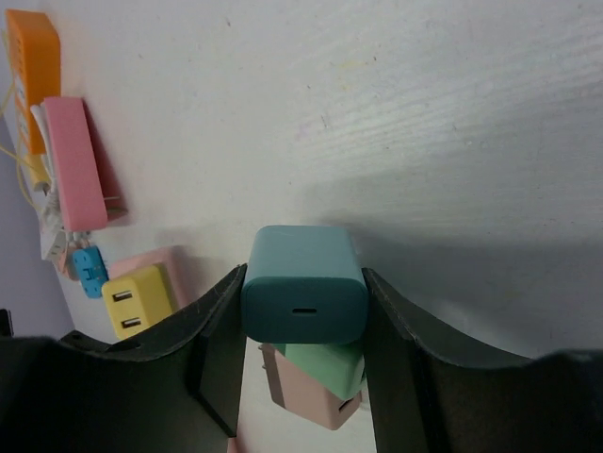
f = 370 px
Input: Let me know the depth of the spot at pixel [156, 291]. Tell me briefly.
Output: The range from the camera to the spot at pixel [156, 291] is 9.5 inches.
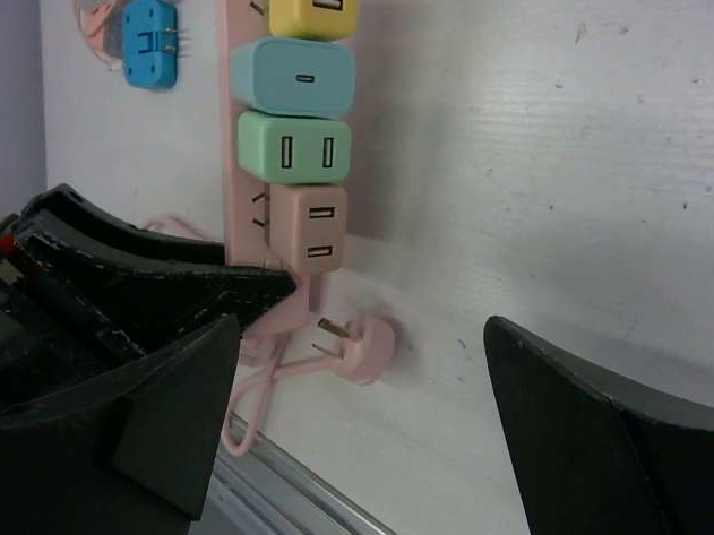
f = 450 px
Input: Let me know the depth of the spot at pixel [627, 88]. Tell me briefly.
Output: The range from the camera to the spot at pixel [627, 88] is 6.3 inches.
